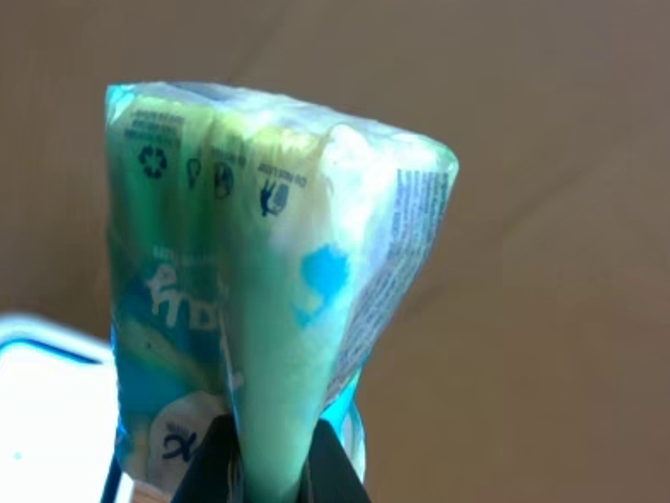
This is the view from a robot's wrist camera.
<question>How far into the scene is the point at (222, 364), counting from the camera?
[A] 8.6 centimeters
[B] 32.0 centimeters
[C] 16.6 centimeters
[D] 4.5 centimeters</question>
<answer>[A] 8.6 centimeters</answer>
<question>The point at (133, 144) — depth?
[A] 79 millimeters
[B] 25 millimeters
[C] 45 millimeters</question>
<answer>[A] 79 millimeters</answer>
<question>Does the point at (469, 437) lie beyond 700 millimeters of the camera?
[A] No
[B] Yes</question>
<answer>[A] No</answer>
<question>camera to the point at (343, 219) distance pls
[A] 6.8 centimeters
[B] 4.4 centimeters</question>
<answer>[A] 6.8 centimeters</answer>
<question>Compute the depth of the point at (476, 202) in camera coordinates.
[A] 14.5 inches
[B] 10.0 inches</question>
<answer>[B] 10.0 inches</answer>
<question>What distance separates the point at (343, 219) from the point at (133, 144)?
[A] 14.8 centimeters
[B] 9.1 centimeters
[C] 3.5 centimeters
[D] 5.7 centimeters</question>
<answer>[C] 3.5 centimeters</answer>
